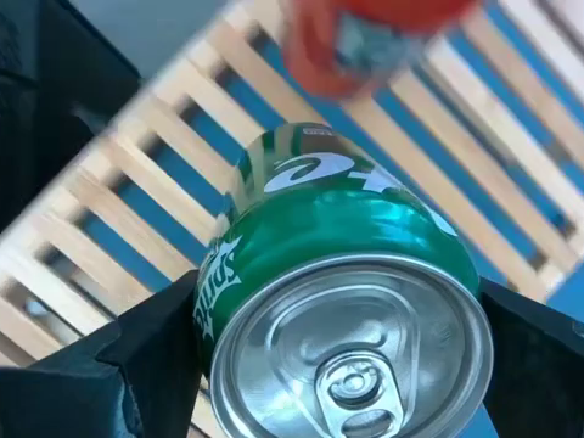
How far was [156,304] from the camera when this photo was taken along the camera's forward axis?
0.275 ft

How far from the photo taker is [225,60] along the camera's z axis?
0.699ft

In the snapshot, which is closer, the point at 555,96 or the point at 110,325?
the point at 110,325

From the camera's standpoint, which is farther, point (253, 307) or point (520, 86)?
point (520, 86)

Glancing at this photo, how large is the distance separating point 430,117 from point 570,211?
10.6cm

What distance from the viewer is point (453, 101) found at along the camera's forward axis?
0.754 ft

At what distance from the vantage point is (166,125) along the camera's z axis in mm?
212

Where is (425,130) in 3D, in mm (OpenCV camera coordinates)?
(78, -52, 230)

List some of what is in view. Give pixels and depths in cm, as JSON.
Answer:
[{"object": "green can", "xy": [336, 304], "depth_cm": 7.7}]

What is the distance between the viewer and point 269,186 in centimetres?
9.6

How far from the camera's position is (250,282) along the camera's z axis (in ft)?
0.246

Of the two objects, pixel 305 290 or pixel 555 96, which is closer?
pixel 305 290

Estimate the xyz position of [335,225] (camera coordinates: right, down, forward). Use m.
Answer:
(0.008, 0.001, 0.076)

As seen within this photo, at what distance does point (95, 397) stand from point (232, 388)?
3.3 cm

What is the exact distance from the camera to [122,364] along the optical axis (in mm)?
60

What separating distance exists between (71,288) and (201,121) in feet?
0.377

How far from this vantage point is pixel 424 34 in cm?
12.0

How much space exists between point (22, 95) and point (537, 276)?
726mm
